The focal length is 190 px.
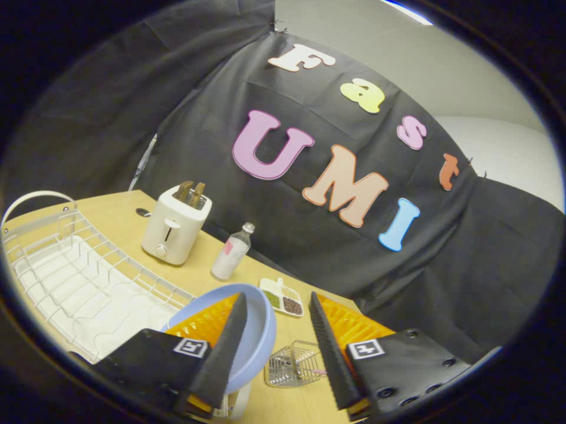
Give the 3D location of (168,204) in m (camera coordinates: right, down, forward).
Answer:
(-0.258, -0.023, 0.384)

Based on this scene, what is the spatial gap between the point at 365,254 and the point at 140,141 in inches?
47.42

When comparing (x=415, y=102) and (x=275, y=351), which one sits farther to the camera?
(x=415, y=102)

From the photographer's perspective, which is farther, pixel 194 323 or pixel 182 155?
pixel 182 155

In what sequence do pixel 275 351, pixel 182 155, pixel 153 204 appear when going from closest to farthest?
1. pixel 275 351
2. pixel 153 204
3. pixel 182 155

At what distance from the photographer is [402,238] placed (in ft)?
2.85

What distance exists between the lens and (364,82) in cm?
77.8

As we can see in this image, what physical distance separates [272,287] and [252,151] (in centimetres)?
62.1

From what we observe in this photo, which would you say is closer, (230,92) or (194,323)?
(194,323)

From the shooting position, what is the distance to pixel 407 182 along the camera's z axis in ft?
2.77

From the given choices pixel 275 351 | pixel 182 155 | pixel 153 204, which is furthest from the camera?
pixel 182 155

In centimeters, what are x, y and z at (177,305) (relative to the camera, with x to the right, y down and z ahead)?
(-20.9, 20.9, 29.5)

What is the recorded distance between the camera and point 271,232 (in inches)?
32.64

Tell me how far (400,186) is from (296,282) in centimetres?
72.7

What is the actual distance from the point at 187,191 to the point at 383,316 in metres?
1.27

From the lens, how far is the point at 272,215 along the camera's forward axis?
32.29 inches

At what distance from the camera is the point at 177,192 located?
0.46 metres

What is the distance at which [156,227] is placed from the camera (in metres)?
0.38

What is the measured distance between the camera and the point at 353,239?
0.85 metres

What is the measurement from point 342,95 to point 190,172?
0.86 meters

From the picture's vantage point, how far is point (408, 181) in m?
0.84

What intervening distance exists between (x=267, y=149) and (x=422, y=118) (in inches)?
38.89

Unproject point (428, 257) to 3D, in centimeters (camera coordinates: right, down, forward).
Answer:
(86.9, 29.8, 88.0)
